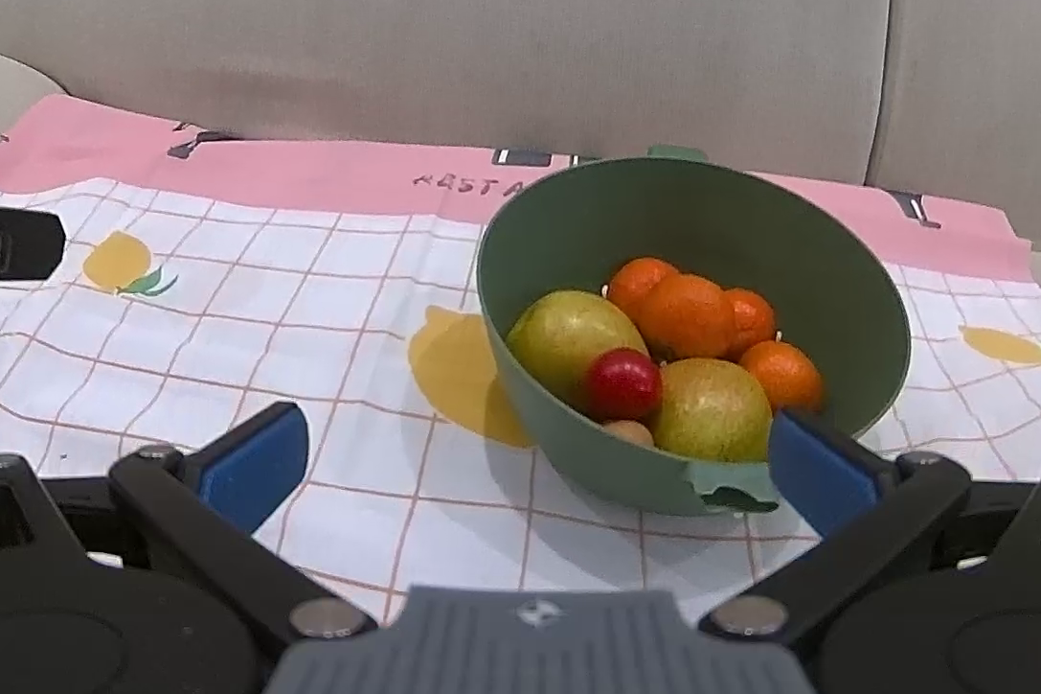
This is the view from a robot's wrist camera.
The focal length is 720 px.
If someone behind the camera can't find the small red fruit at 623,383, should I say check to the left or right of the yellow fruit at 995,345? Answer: left
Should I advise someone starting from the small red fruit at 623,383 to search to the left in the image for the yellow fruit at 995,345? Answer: no
